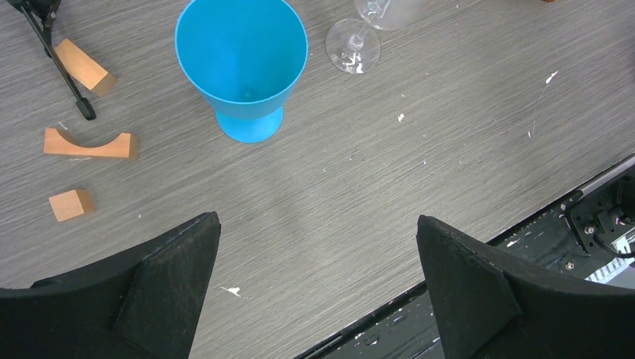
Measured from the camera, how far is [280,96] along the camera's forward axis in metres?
0.224

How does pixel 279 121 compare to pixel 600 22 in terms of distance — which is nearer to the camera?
pixel 279 121

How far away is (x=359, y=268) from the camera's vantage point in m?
0.396

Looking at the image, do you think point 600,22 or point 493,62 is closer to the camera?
point 493,62

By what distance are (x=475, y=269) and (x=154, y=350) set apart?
9.1cm

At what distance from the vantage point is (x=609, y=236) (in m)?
0.447

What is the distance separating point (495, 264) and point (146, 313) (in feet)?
0.303

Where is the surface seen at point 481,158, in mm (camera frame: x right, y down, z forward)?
(212, -27, 432)

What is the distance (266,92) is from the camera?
13.01 inches

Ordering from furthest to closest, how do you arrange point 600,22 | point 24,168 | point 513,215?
point 600,22
point 513,215
point 24,168

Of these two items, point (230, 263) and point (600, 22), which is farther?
point (600, 22)

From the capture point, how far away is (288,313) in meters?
0.378

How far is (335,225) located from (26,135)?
0.332 metres

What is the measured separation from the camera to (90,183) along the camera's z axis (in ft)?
1.147

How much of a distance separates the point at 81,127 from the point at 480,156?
46.2 cm

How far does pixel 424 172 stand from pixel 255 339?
10.86 inches

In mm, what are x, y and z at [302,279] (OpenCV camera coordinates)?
(-17, 113, 383)

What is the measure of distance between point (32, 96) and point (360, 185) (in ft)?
1.168

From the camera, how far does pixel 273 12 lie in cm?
24.2

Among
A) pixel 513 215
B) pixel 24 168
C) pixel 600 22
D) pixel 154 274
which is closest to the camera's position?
pixel 154 274

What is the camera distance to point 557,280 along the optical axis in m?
0.075

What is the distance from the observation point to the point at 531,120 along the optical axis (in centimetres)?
44.8

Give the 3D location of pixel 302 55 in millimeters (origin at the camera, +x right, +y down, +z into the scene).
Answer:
(-11, -86, 235)
